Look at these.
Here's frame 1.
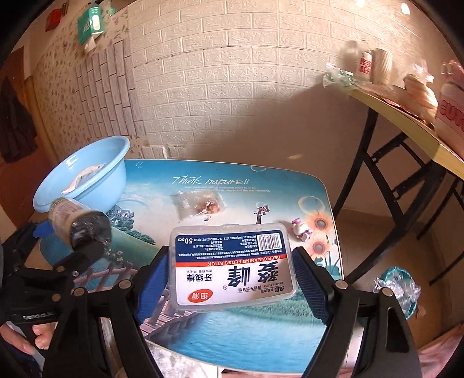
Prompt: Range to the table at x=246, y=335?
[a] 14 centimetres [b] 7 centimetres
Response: [a] 14 centimetres

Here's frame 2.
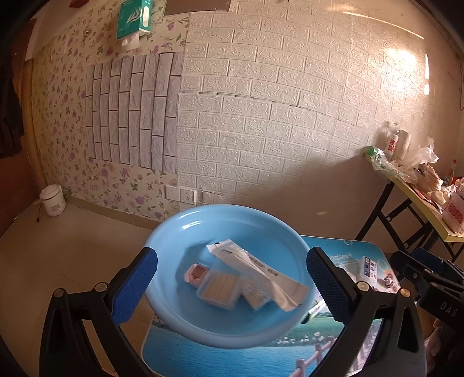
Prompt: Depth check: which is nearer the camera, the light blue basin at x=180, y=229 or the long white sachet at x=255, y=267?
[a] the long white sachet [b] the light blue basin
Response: [a] the long white sachet

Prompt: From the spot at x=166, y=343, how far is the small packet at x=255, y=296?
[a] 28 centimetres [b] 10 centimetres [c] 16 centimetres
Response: [c] 16 centimetres

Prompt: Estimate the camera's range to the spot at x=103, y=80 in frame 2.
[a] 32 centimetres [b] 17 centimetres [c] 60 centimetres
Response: [c] 60 centimetres

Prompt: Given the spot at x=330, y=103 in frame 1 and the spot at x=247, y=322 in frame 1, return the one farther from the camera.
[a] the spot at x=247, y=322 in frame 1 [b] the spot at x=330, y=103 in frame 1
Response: [b] the spot at x=330, y=103 in frame 1

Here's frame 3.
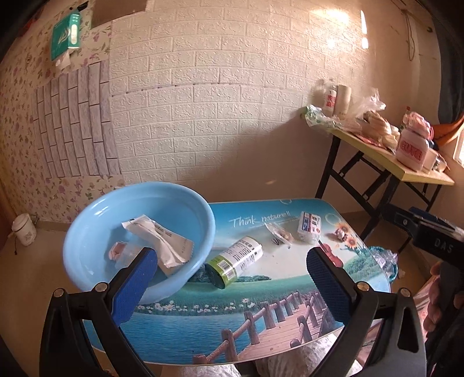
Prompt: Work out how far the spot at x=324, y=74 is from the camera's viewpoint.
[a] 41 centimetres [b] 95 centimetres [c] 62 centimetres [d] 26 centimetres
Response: [c] 62 centimetres

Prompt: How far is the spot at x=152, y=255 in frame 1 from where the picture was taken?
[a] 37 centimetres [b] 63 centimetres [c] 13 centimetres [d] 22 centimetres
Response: [d] 22 centimetres

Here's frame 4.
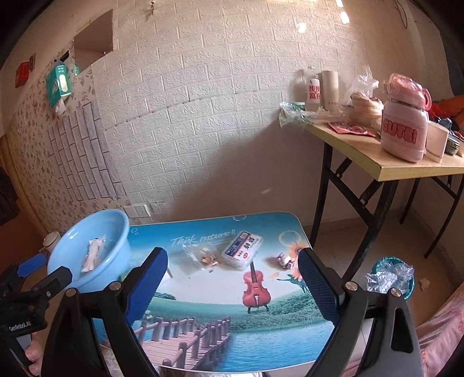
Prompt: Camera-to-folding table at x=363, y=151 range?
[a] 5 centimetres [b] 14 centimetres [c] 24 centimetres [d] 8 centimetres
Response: [c] 24 centimetres

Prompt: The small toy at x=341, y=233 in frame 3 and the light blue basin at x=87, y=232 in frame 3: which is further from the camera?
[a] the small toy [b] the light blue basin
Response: [a] the small toy

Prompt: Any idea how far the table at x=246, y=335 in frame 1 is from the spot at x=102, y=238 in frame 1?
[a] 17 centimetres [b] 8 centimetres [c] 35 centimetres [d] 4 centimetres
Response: [a] 17 centimetres

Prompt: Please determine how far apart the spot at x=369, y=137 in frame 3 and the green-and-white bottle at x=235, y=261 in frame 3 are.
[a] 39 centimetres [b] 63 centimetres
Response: [b] 63 centimetres

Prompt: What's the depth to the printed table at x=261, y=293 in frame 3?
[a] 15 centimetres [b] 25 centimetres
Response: [b] 25 centimetres

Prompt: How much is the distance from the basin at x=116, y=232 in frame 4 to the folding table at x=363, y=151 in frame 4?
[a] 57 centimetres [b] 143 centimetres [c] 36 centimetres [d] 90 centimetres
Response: [a] 57 centimetres

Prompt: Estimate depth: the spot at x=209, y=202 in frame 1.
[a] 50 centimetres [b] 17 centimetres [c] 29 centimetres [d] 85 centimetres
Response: [c] 29 centimetres

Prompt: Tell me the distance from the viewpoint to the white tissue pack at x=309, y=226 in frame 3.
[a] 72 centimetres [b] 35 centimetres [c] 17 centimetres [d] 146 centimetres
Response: [b] 35 centimetres

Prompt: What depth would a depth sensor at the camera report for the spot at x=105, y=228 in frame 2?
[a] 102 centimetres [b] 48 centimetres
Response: [a] 102 centimetres

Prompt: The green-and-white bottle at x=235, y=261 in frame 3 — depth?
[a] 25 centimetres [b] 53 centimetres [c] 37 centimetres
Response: [a] 25 centimetres

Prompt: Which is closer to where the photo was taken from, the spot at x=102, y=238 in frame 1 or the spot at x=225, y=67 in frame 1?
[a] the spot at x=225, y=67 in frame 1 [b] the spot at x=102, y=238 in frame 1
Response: [b] the spot at x=102, y=238 in frame 1

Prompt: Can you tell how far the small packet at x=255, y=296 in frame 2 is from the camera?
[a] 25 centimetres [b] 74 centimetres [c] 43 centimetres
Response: [a] 25 centimetres

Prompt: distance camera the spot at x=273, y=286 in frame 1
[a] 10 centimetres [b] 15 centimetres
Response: [a] 10 centimetres

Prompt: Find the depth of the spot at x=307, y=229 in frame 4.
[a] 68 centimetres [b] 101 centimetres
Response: [b] 101 centimetres

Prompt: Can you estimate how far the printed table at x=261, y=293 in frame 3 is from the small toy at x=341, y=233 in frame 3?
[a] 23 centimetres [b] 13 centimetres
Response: [a] 23 centimetres

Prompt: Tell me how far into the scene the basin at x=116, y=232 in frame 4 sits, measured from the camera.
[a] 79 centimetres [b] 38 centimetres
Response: [b] 38 centimetres

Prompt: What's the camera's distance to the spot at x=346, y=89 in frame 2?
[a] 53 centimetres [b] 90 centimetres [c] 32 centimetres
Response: [a] 53 centimetres

